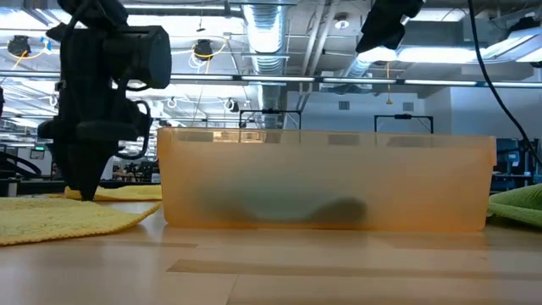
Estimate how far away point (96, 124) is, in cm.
28.9
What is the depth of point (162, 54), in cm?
35.1
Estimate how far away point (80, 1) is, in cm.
33.0
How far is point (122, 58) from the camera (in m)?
0.331
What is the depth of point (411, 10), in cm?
40.9
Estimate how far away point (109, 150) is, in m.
0.346
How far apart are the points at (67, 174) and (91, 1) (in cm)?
21.9
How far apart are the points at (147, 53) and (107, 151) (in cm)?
13.0
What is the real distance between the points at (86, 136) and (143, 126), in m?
0.117
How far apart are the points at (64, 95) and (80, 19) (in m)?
0.101
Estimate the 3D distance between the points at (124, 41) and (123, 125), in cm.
10.5
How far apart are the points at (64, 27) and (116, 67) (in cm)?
9.4
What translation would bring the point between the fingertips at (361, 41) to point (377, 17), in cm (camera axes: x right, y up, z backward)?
1.1, 1.9, 3.1
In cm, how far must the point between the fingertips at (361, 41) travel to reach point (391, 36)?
6.3
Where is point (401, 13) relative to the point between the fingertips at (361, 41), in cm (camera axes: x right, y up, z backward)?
6.8, 4.9, -2.2
